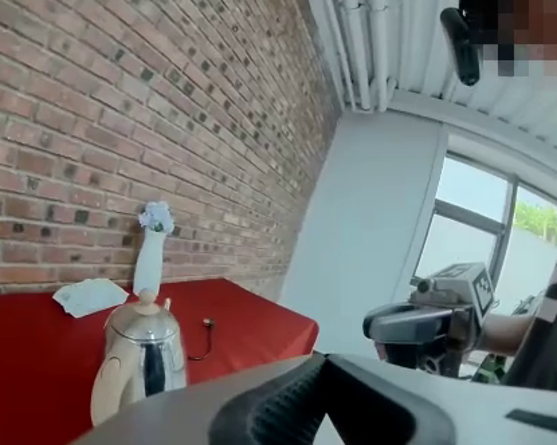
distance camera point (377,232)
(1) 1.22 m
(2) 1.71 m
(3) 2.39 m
2
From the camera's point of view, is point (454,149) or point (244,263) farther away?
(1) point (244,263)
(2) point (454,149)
2
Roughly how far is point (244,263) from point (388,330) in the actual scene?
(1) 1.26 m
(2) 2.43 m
1
